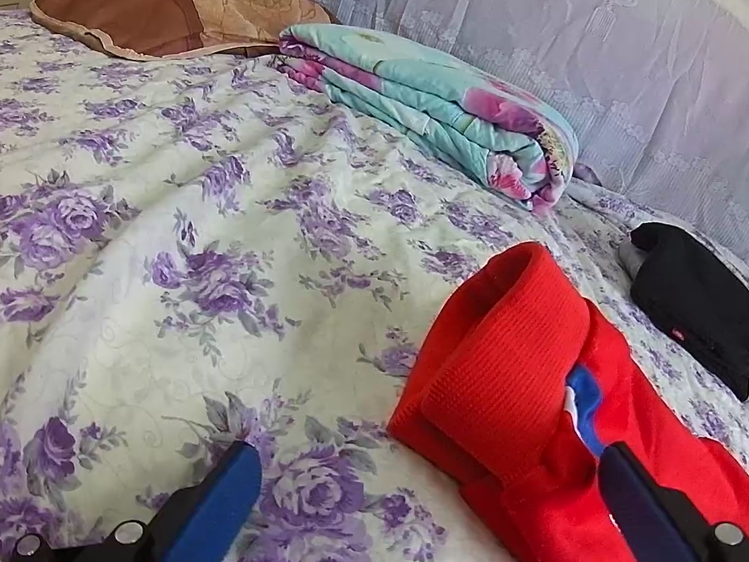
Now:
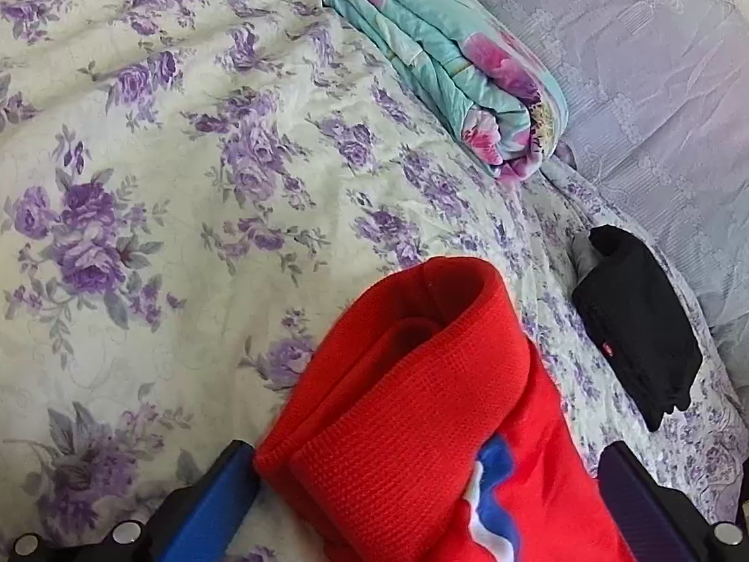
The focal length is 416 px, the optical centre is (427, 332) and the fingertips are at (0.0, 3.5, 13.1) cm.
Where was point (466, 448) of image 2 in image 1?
[555, 370]
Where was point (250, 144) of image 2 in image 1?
[320, 218]
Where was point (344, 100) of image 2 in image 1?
[381, 174]
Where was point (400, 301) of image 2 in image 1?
[475, 300]
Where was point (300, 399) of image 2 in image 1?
[416, 378]
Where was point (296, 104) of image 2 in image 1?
[344, 183]
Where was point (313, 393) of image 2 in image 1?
[426, 373]
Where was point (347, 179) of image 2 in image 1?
[405, 233]
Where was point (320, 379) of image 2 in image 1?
[428, 366]
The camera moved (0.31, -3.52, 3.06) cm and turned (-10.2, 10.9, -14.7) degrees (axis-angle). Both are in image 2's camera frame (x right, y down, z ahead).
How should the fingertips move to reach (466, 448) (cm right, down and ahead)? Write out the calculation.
Same point in image 1: (555, 370)
Lens distortion: small
With the camera's turn undone = (555, 370) rotated by (10.2, -10.9, 14.7) degrees = (469, 316)
Shift in y = 316 - 448 = -132 px
Pixels from centre = 316 - 332 = -16 px
Depth = (focal length · move down - pixels from centre · move ahead) / shift = (416 · (-3.52) - (-16) · 3.06) / (-132) = (-1464.32 - (-48.96)) / (-132) = -1415.36 / (-132) = 10.7 cm
Right of the camera = (x - centre x) · depth / focal length = (466 - 427) · 10.7 / 416 = 1.0 cm
Down from the camera = (y - centre y) · depth / focal length = (448 - 332) · 10.7 / 416 = 3.0 cm
From the fingertips = (right, down, depth) - fingertips = (1.0, 3.0, 10.7) - (0.0, 3.5, 13.1) = (1.0, -0.5, -2.4) cm
Is that point where the fingertips would close? maybe
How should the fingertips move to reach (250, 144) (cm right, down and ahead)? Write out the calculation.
Same point in image 1: (320, 218)
Lens distortion: too large to triangulate
Depth by eye ≈ 16.0 cm
Right of the camera ≈ -7.9 cm
Down from the camera ≈ -8.4 cm
From the fingertips = (right, down, depth) - fingertips = (-7.9, -8.4, 16.0) - (0.0, 3.5, 13.1) = (-7.9, -11.9, 2.9) cm
Is that point where the fingertips would close? no
